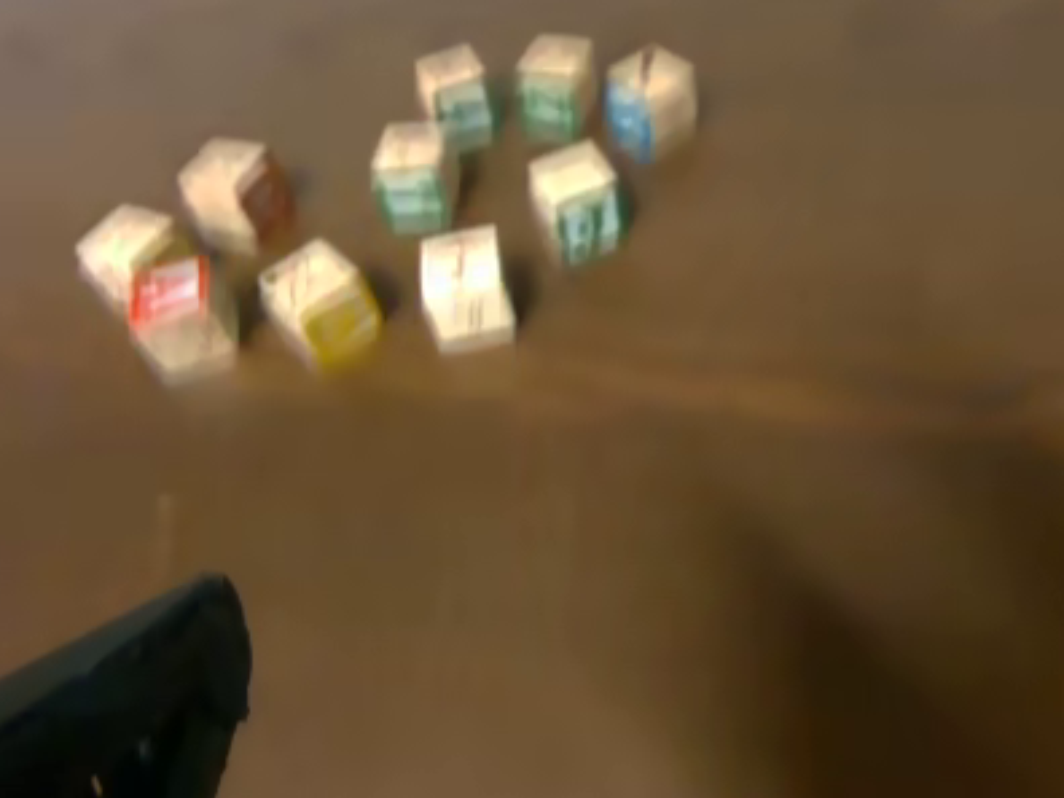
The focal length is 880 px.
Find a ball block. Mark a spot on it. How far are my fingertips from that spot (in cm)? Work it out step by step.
Where the fingertips would meet: at (662, 652), depth ~ 9.5 cm
Ball block: at (554, 68), depth ~ 40.4 cm
Forward = object depth - fingertip depth = 40.4 - 9.5 = 30.9 cm
Right of the fingertips ~ -5.0 cm
Down from the fingertips ~ -15.7 cm
Total distance = sqrt(forward**2 + right**2 + down**2) = sqrt(30.9**2 + (-5.0)**2 + (-15.7)**2) = 35.0 cm
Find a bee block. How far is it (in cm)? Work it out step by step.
Position in the image: (315, 294)
Opposite edges: (288, 257), (357, 353)
Size in the image = sqrt((357 - 288)**2 + (353 - 257)**2) = 118 px
True size ~ 4.5 cm
Depth = focal length * true size / size in the image = 880 * 4.5 / 118 = 33.6 cm
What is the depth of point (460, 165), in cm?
40.3
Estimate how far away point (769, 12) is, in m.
0.477
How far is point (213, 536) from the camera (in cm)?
29.6
